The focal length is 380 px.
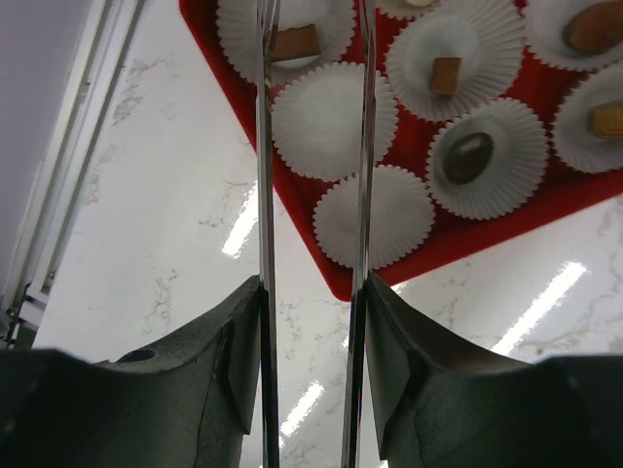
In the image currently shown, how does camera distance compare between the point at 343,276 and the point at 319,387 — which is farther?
the point at 319,387

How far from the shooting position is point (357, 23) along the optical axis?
21.9 cm

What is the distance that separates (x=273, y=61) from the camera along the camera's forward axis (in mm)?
228

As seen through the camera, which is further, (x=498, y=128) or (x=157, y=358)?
(x=498, y=128)

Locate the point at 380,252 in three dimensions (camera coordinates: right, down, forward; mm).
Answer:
(44, 12, 269)

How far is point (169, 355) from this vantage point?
0.07 m

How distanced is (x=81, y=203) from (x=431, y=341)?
319 millimetres

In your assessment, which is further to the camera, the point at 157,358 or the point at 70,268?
the point at 70,268

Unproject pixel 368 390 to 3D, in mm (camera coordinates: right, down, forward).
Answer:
(46, 138, 340)

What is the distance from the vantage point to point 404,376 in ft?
0.26

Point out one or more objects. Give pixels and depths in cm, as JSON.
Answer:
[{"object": "red box", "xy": [467, 239], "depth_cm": 23.9}, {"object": "paper cup", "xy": [333, 122], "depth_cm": 24.1}]

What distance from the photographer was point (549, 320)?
303mm

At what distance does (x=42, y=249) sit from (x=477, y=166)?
378 mm

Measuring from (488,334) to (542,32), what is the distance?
8.66 inches

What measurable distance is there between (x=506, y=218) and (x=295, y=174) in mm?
140

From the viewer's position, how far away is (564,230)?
27.7 centimetres

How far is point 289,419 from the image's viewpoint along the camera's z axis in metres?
0.36

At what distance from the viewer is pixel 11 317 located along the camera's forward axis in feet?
1.26
